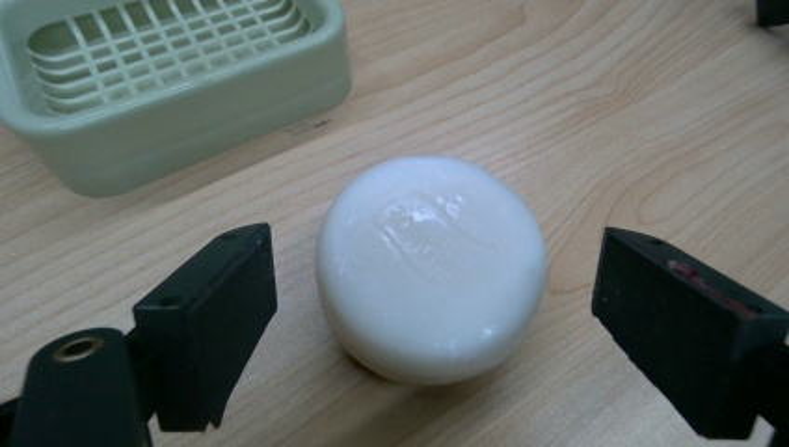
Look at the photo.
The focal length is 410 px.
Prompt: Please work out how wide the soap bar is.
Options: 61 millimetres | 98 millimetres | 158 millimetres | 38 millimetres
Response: 61 millimetres

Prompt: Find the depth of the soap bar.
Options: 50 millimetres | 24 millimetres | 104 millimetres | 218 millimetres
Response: 104 millimetres

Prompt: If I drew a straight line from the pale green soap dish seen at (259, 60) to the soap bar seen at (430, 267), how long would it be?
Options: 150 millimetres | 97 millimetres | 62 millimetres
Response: 97 millimetres

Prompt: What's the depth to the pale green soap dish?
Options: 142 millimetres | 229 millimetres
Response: 142 millimetres

